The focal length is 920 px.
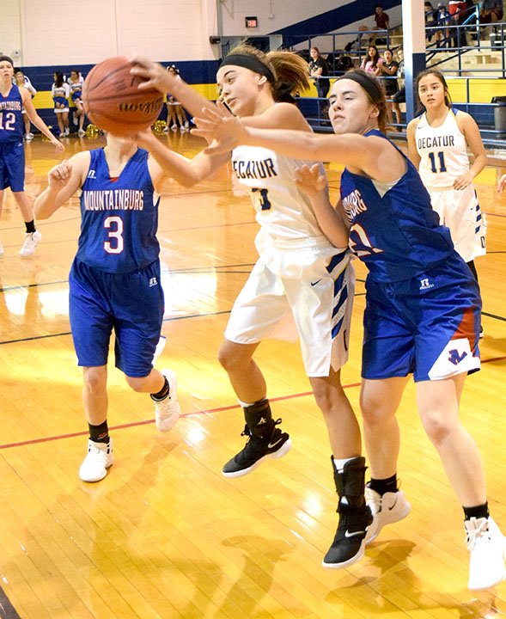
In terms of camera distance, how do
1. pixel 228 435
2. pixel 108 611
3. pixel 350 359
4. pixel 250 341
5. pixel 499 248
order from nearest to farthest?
pixel 108 611, pixel 250 341, pixel 228 435, pixel 350 359, pixel 499 248

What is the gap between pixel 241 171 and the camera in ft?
11.5

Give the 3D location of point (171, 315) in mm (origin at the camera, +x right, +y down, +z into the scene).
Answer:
(-623, 43, 7043)

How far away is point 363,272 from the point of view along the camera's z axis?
26.4ft

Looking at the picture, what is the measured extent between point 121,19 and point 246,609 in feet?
76.7

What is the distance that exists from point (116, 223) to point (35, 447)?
1.30 metres

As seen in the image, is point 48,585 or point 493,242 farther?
point 493,242

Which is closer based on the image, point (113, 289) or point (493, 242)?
point (113, 289)

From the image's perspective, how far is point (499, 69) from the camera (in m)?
17.3

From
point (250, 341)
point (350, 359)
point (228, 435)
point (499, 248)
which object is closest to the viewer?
point (250, 341)

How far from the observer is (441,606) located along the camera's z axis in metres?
3.07

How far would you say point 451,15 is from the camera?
18.7 m

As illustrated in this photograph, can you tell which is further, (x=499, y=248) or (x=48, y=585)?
(x=499, y=248)

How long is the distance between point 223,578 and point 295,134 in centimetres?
161

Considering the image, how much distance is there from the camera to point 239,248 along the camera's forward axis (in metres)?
9.19

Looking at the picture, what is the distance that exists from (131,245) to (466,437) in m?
1.81

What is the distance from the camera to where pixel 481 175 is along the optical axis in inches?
517

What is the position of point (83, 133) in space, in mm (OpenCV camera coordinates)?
(-4291, -4454, 23375)

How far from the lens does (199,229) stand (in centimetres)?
1033

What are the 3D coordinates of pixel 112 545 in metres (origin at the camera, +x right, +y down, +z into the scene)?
(-0.55, 0.92, 3.61)

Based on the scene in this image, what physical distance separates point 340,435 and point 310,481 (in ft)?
2.72

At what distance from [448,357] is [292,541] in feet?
3.47

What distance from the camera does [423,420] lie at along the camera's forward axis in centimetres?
303
